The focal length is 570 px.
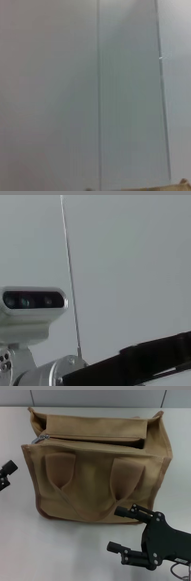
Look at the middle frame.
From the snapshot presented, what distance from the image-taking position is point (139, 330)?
94.3 centimetres

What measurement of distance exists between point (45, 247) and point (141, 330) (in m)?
0.21

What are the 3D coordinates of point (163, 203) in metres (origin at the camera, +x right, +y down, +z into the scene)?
(0.115, -0.147, 0.956)

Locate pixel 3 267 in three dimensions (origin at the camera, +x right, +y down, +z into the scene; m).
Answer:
(-0.148, -0.038, 0.917)

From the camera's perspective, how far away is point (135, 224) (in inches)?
37.31

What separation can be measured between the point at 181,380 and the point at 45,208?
1.177ft

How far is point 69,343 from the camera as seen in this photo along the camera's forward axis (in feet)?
3.03

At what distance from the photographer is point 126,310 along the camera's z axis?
94.1cm

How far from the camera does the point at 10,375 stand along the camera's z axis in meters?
0.56

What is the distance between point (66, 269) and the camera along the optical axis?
928 millimetres

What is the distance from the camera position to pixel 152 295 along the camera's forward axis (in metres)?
0.95

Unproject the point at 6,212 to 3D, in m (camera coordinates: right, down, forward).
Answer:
(-0.144, -0.127, 0.921)

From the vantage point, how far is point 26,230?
923 millimetres

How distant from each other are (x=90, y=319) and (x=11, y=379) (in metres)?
0.38

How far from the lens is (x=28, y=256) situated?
922 mm

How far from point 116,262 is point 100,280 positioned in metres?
0.04
